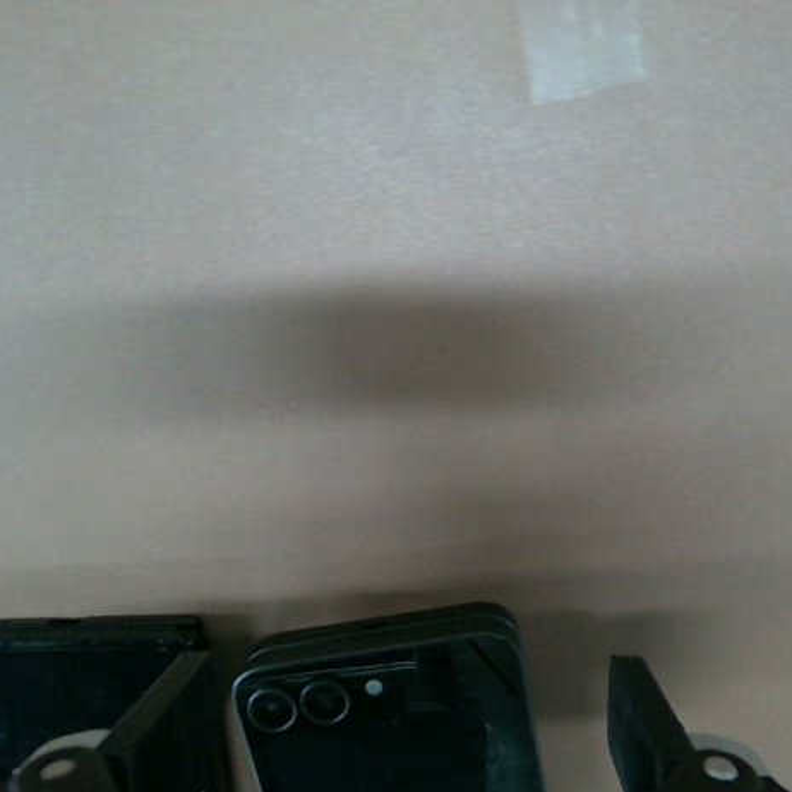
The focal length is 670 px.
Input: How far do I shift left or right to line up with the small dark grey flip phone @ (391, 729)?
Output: 0.5 cm left
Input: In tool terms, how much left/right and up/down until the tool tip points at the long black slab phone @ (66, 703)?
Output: 8.9 cm left, then 1.0 cm down
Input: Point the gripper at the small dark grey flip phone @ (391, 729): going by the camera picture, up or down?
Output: Down
